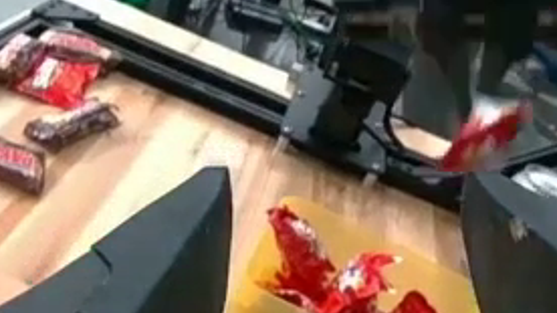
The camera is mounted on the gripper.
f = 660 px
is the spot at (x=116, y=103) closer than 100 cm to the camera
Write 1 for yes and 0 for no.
1

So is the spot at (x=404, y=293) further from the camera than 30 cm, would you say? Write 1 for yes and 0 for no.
1

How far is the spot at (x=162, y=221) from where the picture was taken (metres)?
0.084 m

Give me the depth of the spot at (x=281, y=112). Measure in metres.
0.796 m

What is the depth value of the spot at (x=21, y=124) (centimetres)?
61.3 cm

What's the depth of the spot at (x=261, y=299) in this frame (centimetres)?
46.0 cm

